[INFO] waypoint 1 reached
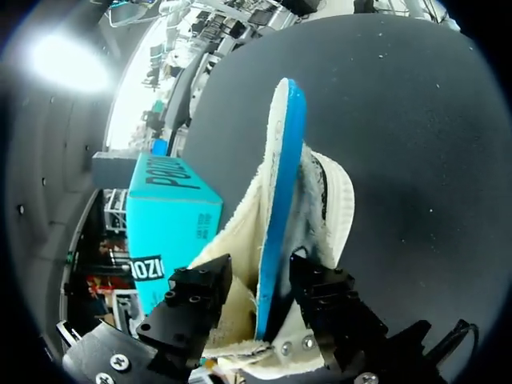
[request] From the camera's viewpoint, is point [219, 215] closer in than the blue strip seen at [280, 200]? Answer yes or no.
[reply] no
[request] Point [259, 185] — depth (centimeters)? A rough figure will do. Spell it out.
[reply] thirteen centimetres
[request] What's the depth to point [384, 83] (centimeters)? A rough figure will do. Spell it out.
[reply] nine centimetres
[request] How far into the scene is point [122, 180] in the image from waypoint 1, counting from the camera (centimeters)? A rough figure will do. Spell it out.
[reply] one hundred twenty-six centimetres
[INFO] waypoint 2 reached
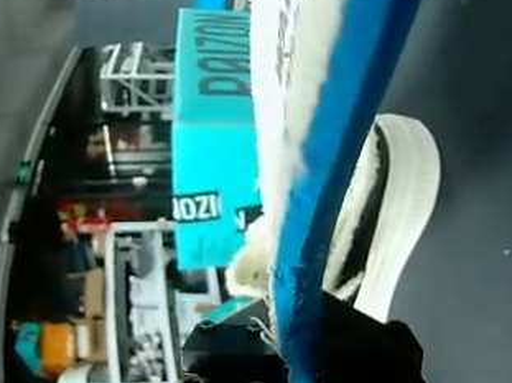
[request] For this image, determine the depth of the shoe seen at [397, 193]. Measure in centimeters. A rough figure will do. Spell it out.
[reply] twenty centimetres
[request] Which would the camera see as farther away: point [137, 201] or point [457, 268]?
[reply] point [137, 201]
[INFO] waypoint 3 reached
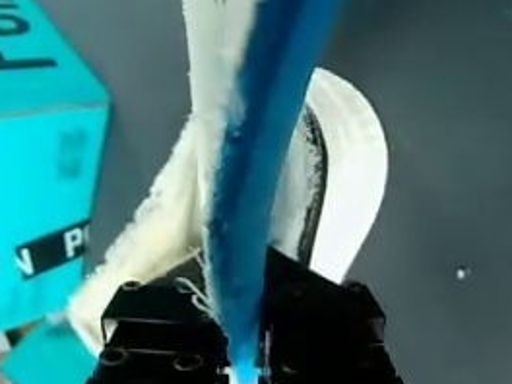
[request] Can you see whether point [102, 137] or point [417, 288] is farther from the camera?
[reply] point [102, 137]
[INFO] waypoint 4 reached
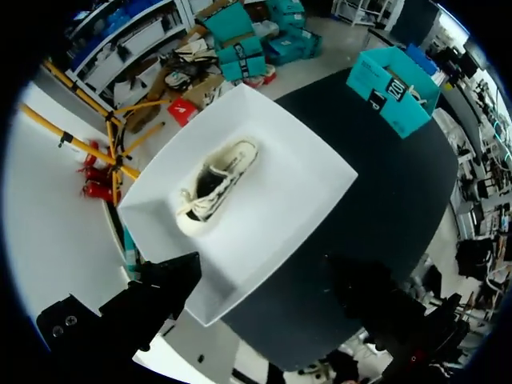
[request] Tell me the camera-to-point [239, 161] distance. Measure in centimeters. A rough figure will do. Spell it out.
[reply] thirty-six centimetres
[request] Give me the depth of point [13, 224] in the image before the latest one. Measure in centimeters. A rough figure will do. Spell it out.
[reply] twenty-eight centimetres
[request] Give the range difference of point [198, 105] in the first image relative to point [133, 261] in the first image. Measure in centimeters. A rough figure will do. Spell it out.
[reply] thirty centimetres
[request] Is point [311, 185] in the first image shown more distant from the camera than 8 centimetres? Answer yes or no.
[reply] yes
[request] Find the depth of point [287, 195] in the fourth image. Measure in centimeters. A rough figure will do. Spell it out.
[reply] thirty-nine centimetres
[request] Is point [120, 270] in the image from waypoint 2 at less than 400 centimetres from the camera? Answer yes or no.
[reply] yes
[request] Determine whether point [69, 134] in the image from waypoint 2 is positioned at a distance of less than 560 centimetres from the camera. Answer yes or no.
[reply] yes
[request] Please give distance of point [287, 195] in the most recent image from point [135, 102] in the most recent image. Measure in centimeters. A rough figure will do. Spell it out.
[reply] two hundred eight centimetres
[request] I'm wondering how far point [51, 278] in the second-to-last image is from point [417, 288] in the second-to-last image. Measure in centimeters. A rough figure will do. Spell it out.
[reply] thirty-four centimetres
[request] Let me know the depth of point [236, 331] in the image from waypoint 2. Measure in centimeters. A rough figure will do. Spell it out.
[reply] nine centimetres
